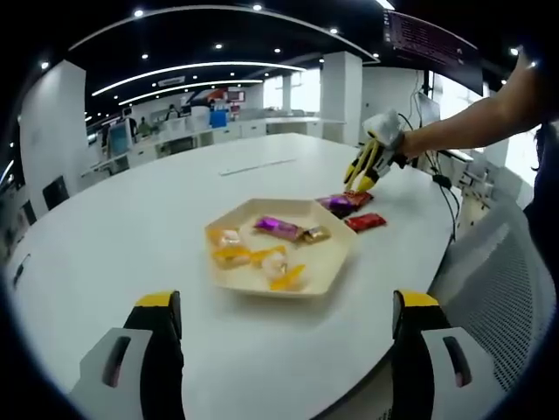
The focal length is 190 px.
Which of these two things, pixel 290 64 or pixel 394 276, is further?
pixel 290 64

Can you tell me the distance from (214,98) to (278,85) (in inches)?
84.95

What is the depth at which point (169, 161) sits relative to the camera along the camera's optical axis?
2.589 ft

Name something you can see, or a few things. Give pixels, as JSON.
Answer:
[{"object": "tray", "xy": [336, 262]}]

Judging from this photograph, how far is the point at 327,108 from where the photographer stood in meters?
4.012

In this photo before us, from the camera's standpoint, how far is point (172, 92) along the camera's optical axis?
14.953 feet

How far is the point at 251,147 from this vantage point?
0.904 metres

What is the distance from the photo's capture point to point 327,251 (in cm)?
26.4

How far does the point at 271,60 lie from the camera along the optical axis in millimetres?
4161

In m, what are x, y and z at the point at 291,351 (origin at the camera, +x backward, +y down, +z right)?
(-0.145, 0.135, 0.005)

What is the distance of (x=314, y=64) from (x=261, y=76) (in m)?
2.024

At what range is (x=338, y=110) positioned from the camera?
3786 millimetres

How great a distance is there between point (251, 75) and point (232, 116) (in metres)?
2.719

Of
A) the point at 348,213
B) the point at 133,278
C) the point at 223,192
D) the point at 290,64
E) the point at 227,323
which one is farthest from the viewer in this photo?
the point at 290,64

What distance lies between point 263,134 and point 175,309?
2.768 m

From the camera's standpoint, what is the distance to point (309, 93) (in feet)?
15.251

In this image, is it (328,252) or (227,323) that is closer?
(227,323)

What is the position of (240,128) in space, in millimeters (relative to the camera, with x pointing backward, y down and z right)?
(-2316, -1173, -628)
